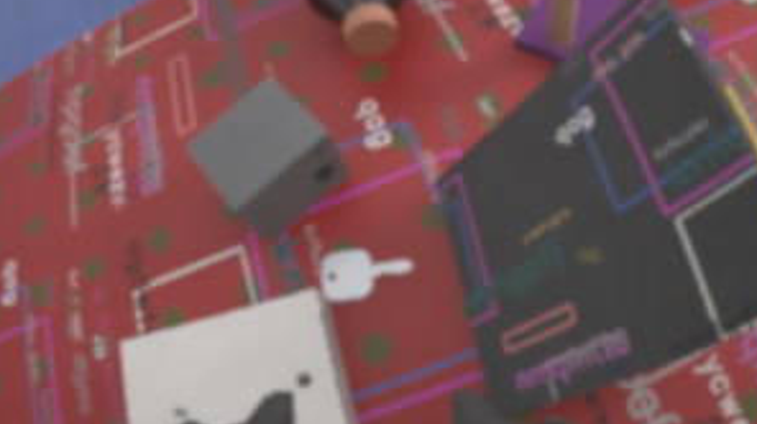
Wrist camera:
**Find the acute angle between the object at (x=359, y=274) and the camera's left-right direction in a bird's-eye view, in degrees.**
5

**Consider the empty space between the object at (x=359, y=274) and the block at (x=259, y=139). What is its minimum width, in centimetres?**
3

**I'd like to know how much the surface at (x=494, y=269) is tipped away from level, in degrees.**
49

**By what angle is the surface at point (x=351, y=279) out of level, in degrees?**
0

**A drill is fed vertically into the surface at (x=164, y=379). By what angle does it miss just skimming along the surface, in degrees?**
90

